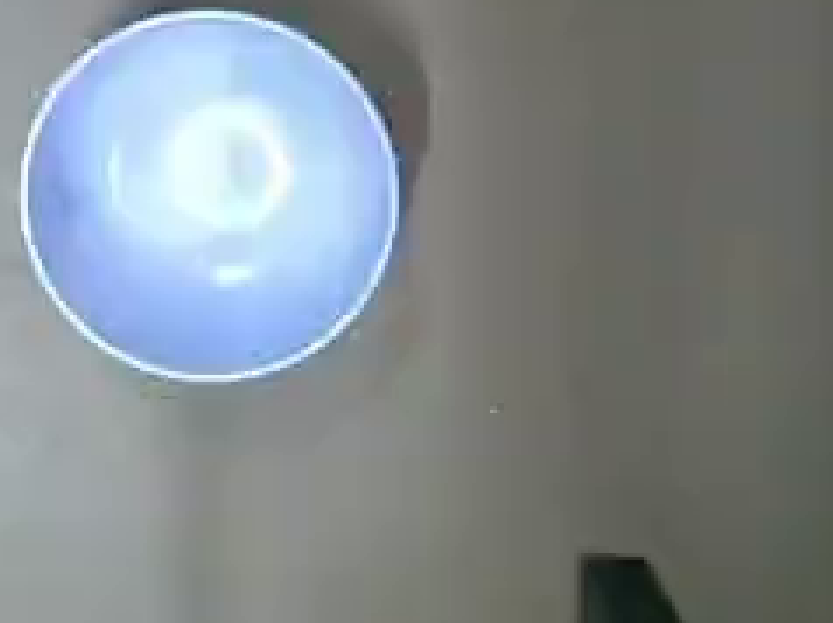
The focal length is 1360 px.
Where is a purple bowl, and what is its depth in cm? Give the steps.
Pixel: (208, 197)
Edges: (19, 197), (400, 197)
Apparent size = 400 − 19 = 381 px
Real size ≈ 13.8 cm
Distance = focal length × real size ÷ apparent size = 1360 × 13.8 ÷ 381 = 49.3 cm
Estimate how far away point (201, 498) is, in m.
0.560
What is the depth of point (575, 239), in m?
0.539
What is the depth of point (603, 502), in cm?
55.5
